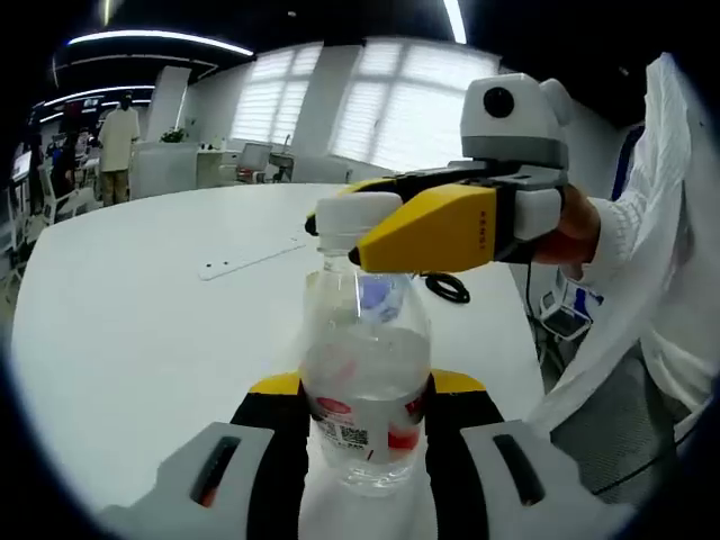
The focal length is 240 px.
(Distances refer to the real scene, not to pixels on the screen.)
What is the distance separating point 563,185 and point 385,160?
2.65m

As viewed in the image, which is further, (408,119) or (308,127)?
(308,127)

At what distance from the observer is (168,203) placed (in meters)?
0.54

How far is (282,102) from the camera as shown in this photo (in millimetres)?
2812

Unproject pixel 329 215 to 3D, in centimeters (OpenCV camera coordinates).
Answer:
(-1.3, -1.8, 8.1)

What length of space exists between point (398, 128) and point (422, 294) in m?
2.43

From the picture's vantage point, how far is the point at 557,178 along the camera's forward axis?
8.9 centimetres

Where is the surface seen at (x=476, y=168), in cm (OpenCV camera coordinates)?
(7.0, -6.4, 13.1)

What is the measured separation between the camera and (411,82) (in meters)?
2.06

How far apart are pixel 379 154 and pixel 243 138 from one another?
8.659 ft

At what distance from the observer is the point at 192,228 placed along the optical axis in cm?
44.7

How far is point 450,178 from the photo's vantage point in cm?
12.5

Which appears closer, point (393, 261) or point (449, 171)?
point (393, 261)

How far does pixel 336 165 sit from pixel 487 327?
166.0cm

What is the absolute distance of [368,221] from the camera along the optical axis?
7.9 cm

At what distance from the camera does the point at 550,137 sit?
92mm

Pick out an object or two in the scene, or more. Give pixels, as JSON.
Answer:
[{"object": "clear plastic bottle", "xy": [365, 389]}]

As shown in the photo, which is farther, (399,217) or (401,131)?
(401,131)
